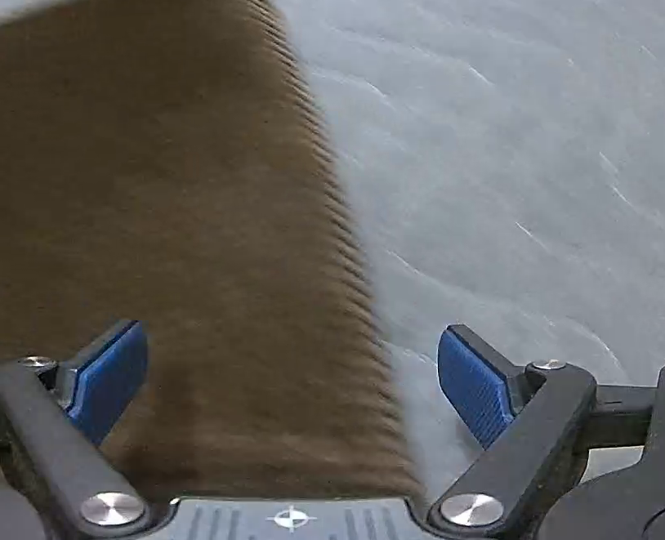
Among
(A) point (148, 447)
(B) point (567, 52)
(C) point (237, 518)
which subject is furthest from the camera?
(B) point (567, 52)

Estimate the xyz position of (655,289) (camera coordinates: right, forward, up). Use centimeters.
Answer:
(11.5, 19.6, -1.0)

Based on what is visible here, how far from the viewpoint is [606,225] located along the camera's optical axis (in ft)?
0.690

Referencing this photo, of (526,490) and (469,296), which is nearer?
(526,490)

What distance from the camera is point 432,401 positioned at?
17.2 cm

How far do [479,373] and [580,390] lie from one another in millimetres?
28

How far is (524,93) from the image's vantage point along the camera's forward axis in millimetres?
245

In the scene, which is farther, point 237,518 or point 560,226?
point 560,226

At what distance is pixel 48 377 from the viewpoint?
0.092m

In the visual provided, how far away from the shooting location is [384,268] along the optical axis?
0.682ft

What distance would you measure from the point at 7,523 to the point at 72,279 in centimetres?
11.2

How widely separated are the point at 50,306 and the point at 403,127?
0.151 m

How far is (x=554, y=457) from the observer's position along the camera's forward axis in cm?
7.2

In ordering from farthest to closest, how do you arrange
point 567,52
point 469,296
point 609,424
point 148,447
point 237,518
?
point 567,52 > point 469,296 > point 148,447 > point 609,424 > point 237,518

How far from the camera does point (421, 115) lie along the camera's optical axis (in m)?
0.242

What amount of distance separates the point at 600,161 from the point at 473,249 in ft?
0.227

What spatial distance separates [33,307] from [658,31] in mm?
302

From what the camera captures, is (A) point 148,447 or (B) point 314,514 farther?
(A) point 148,447

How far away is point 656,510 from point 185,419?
0.107 m

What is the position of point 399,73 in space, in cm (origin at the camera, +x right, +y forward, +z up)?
(3.0, 25.5, 8.4)

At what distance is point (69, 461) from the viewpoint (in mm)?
66

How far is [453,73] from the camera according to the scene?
0.253 metres

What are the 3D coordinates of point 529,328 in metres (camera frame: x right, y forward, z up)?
(0.064, 0.193, -0.020)
